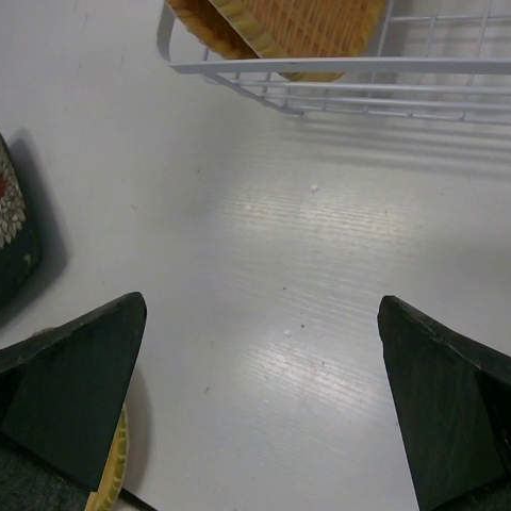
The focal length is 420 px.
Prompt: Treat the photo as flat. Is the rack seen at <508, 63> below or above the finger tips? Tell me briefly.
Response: In the photo, the rack seen at <508, 63> is above the finger tips.

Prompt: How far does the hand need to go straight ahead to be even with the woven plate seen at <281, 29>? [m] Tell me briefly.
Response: Close to 0.151 m.

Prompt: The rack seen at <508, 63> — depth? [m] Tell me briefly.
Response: Close to 0.150 m.

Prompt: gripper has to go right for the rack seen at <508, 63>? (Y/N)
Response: Y

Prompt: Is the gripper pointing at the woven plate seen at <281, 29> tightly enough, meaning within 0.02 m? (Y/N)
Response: N

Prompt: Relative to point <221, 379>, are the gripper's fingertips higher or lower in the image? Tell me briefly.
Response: The gripper's fingertips are higher in the image.

